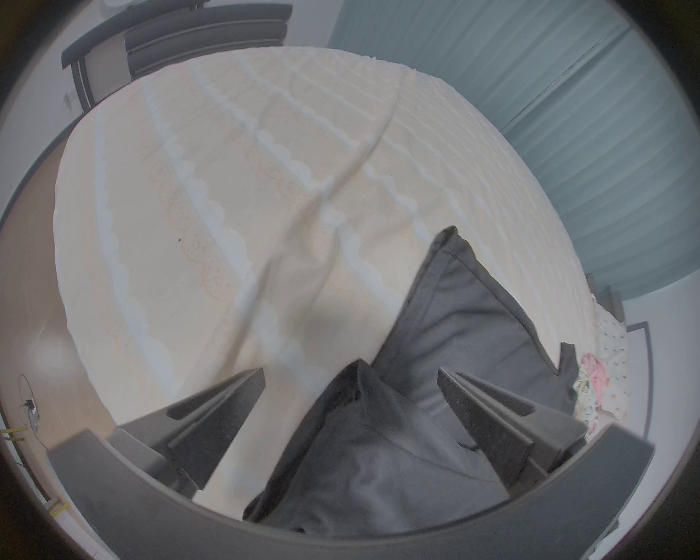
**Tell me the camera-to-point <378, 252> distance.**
Approximately 14.4 cm

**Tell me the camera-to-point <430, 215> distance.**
Approximately 18.0 cm

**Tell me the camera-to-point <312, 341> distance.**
Approximately 11.1 cm

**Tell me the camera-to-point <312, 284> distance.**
Approximately 11.4 cm

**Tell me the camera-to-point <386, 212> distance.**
Approximately 15.6 cm

